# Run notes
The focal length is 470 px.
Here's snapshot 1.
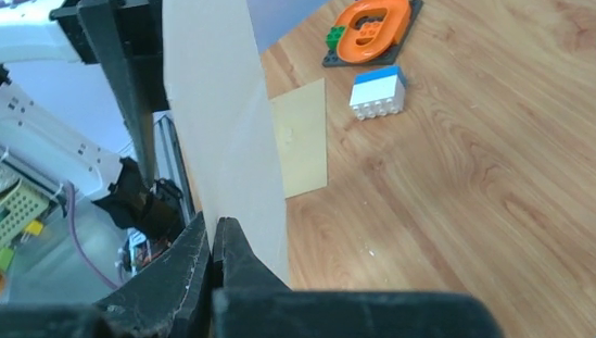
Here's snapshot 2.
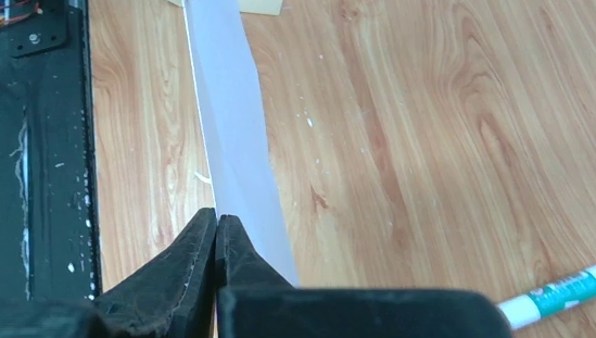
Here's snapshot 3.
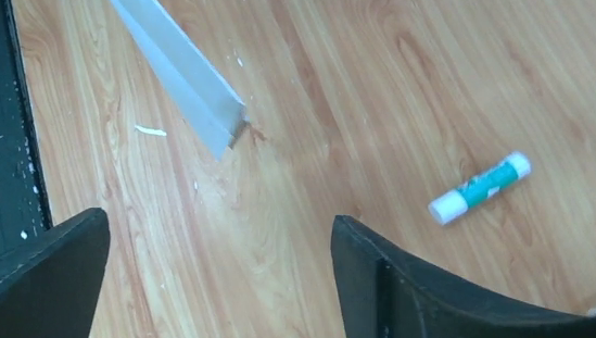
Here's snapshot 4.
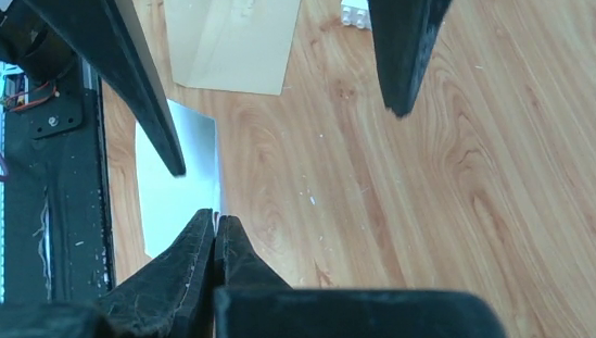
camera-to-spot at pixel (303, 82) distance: 51.5 cm
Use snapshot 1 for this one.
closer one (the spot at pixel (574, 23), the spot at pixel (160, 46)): The spot at pixel (160, 46)
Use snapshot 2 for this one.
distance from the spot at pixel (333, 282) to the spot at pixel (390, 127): 14.6 cm
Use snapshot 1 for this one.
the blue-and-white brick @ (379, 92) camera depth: 64.5 cm
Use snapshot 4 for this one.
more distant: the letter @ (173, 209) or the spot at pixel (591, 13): The spot at pixel (591, 13)
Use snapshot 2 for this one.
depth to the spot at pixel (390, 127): 43.1 cm
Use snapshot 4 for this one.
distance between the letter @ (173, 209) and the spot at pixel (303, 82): 34.7 cm
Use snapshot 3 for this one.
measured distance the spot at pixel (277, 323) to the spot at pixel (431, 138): 20.2 cm
